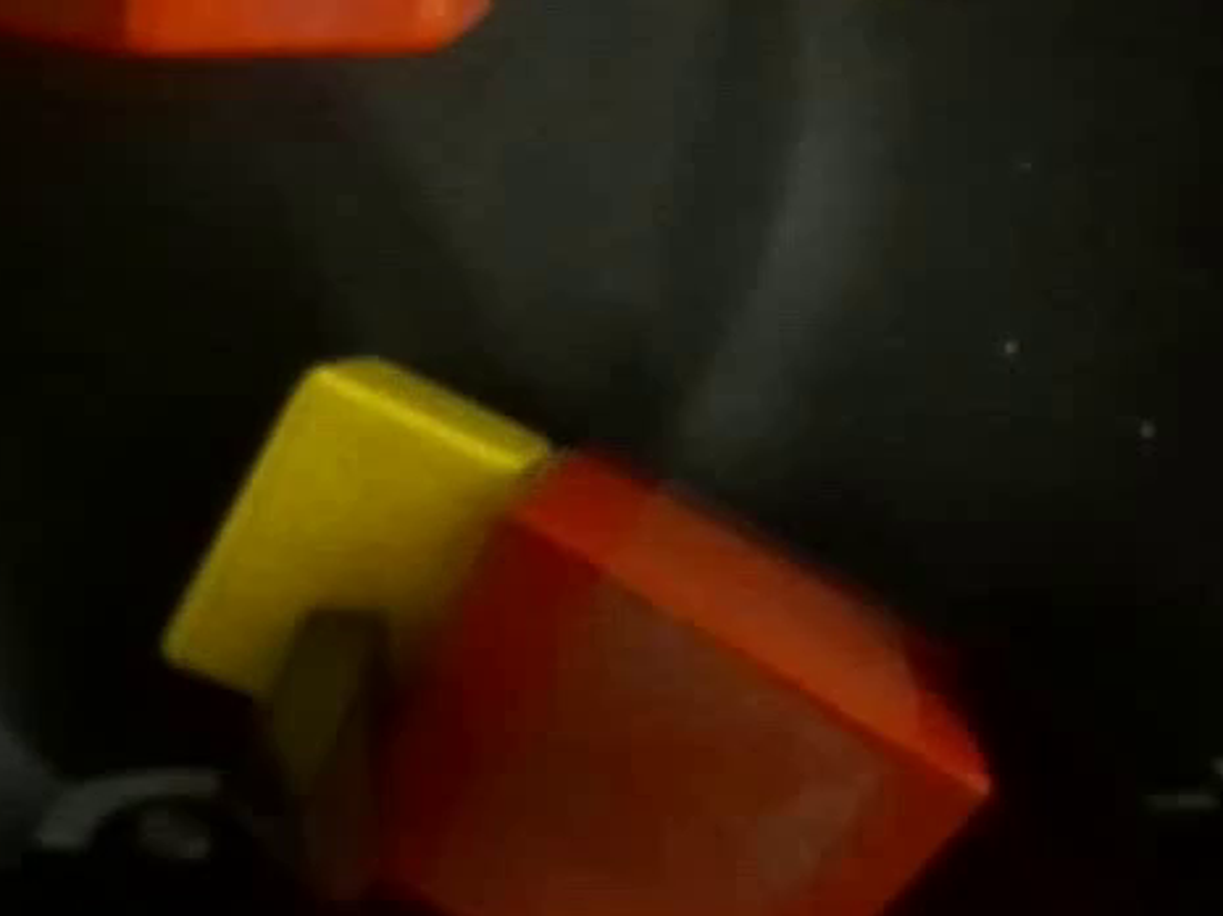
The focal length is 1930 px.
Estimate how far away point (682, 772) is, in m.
0.15
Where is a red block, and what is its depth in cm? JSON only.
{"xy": [682, 762], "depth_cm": 14.9}
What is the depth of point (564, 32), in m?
0.17
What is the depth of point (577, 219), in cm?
17.7
